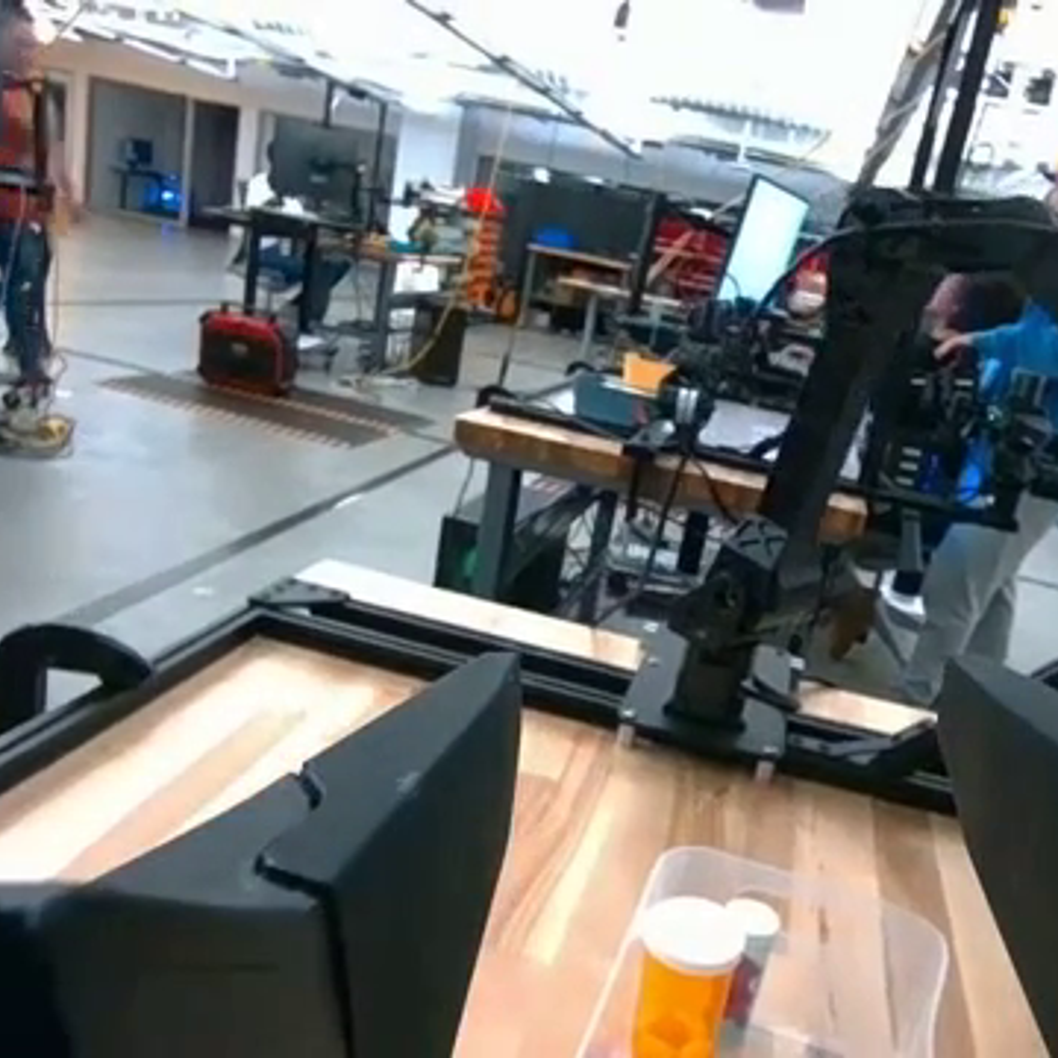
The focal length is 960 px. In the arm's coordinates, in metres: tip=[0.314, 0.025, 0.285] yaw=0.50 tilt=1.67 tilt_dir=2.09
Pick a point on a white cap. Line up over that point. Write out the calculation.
White cap: at (692, 930)
Going straight down, the gripper lands: below the image
Offset right in the image ~ 0.044 m
Offset up in the image ~ 0.264 m
Image right, in the arm's axes = (cos(yaw), sin(yaw)) = (cos(0.50), sin(0.50)) = (0.878, 0.479)
Image up, in the arm's axes = (-sin(yaw), cos(yaw)) = (-0.479, 0.878)
Move = offset right * image right + offset up * image up = 0.044 * (0.878, 0.479) + 0.264 * (-0.479, 0.878) = (-0.088, 0.253) m
New position = tip + move = (0.314, 0.025) + (-0.088, 0.253) = (0.226, 0.278) m
Length of the move = sqrt((-0.088)**2 + 0.253**2) = 0.268 m
Lined up already (within 0.02 m)? 0.268 >= 0.02, so no
